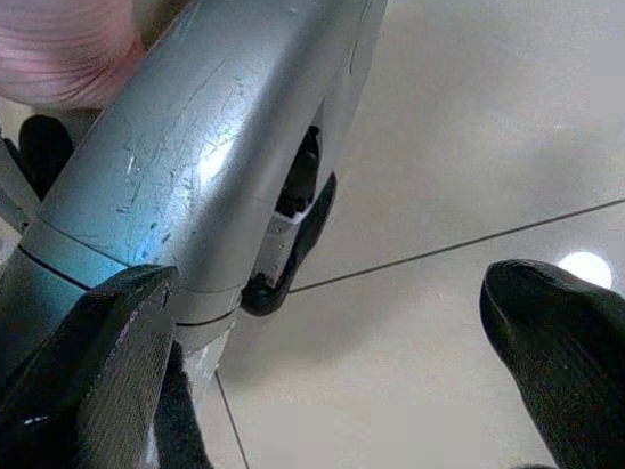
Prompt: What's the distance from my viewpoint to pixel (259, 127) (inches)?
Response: 6.1 inches.

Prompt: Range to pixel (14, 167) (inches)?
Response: 19.2 inches.

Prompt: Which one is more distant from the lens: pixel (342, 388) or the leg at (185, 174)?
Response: Pixel (342, 388).

